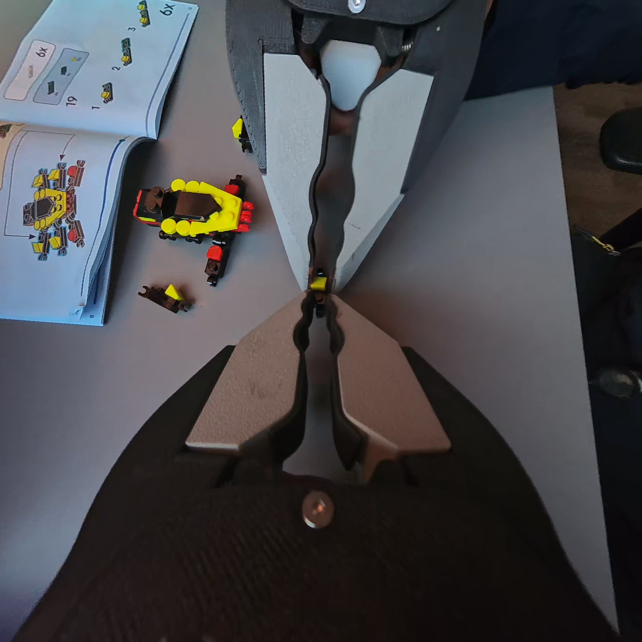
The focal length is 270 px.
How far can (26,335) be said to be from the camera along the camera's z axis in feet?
0.474

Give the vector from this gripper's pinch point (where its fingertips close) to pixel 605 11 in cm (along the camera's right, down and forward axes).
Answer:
(18.4, -18.5, 2.2)

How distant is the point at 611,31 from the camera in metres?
0.183

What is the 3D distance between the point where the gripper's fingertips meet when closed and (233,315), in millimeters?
51

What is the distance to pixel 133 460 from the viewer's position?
61mm

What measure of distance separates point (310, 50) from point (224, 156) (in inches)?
3.91

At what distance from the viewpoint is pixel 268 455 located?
0.069 meters

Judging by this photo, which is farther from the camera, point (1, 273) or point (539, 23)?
point (539, 23)

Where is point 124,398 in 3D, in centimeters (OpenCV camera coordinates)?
(-10.2, 4.0, 14.0)

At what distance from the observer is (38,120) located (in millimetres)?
175

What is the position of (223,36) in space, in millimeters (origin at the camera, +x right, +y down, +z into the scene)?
(-75, -218, 207)

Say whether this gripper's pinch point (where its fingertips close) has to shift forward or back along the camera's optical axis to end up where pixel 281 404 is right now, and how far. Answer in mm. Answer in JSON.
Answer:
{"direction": "back", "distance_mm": 78}

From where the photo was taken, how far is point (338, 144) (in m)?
0.189

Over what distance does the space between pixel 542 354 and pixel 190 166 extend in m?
0.250

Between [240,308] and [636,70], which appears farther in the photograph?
[636,70]

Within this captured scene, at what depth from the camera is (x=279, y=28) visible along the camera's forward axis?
0.097 meters

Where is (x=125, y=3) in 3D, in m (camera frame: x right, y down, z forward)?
(-0.151, -0.245, 0.208)

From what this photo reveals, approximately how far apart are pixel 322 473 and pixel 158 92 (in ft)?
0.859

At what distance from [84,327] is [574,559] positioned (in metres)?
0.281

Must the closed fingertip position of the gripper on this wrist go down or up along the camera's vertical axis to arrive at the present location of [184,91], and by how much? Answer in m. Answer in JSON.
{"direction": "up", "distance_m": 0.148}

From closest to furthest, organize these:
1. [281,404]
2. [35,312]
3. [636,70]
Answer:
[281,404], [35,312], [636,70]

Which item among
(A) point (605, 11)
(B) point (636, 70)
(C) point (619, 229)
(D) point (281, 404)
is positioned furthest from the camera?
(C) point (619, 229)

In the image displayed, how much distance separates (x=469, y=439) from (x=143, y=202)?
7.10 inches

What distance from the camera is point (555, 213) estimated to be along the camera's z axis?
186 mm

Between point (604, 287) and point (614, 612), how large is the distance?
326 millimetres

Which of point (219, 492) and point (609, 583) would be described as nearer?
point (219, 492)

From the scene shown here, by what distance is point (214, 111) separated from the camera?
0.621 feet
